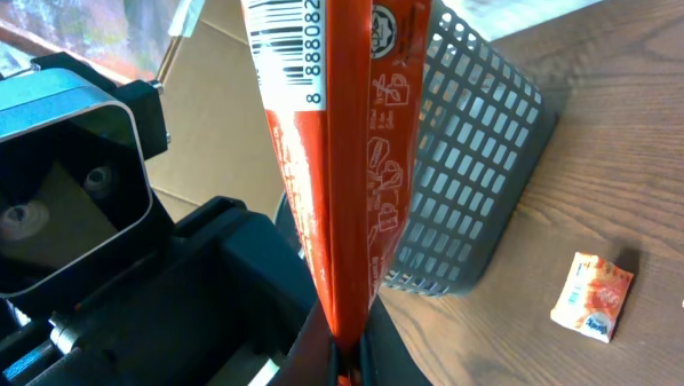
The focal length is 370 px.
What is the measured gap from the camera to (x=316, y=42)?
0.060 metres

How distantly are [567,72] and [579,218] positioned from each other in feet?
0.814

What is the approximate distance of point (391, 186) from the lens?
0.074 m

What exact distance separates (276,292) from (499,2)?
0.766 metres

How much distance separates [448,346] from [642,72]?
0.444 metres

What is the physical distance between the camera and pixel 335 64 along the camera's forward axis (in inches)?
2.38

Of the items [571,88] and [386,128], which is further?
[571,88]

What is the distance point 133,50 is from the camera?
0.813 metres

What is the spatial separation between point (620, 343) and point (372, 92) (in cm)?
42.2

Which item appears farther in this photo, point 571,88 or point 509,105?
point 571,88

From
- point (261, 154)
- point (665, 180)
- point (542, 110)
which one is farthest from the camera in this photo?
point (261, 154)

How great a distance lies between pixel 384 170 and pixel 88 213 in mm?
78

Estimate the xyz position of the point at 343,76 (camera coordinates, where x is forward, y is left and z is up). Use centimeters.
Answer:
(6.1, 0.0, 1.9)

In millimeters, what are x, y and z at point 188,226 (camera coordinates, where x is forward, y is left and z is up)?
(139, 58, -12)

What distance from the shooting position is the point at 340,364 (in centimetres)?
7.0

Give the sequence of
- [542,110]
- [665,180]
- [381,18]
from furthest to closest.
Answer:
[542,110] → [665,180] → [381,18]

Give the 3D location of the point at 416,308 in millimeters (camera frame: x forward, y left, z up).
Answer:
(668, -134, -207)

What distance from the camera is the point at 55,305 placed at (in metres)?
0.104

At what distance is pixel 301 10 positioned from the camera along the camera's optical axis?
0.198 ft

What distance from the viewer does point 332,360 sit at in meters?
0.067

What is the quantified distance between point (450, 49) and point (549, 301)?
1.068 ft

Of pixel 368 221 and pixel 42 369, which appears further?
pixel 42 369

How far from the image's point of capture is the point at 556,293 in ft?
1.433
